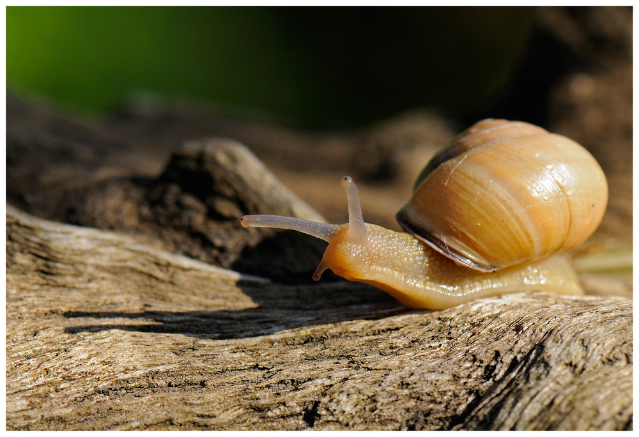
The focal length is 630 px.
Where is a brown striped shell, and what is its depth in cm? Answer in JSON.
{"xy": [505, 195], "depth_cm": 6.1}
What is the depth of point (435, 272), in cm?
6.4
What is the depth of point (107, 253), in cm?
6.8
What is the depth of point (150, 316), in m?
0.06
